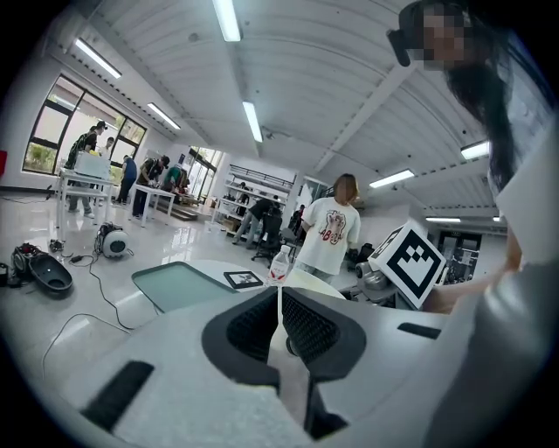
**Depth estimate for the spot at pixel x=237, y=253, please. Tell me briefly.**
2.61 m, roughly.

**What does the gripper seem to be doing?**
Reaching toward a clear bottle

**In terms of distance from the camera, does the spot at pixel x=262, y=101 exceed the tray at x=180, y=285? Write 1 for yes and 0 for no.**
1

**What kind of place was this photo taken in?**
It is a bright, open indoor workshop or lab with white walls, a shiny floor and strip lights on the ceiling.

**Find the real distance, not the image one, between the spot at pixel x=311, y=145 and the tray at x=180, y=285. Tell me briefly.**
About 3.34 m apart.

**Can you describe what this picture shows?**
A wide-angle view from a gripper shows a clear bottle on a table beyond its dark jaws, with a white cube bearing a black and white marker to the right and several people in a large workroom.

